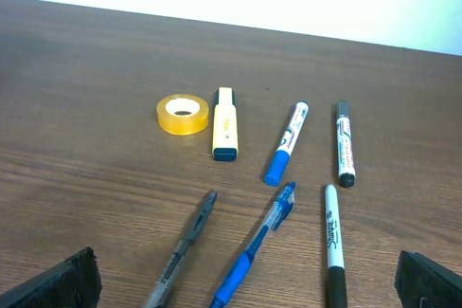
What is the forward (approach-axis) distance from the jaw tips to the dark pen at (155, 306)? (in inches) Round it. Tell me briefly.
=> Close to 3 in.
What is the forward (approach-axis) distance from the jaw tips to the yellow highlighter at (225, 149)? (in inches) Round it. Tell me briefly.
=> Close to 8 in.
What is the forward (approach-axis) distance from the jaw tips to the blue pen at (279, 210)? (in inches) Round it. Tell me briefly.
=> Close to 6 in.
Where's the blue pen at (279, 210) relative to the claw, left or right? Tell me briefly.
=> Right.
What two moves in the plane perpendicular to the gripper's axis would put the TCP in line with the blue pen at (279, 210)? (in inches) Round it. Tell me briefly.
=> It's 1 in right and 3 in down.
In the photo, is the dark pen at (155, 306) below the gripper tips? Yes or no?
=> Yes.
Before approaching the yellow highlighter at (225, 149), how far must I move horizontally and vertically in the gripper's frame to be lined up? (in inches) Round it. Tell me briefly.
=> You'd move 1 in left and 2 in down.
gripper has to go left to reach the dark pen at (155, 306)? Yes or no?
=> yes
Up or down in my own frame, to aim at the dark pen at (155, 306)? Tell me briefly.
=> Nudge it down.
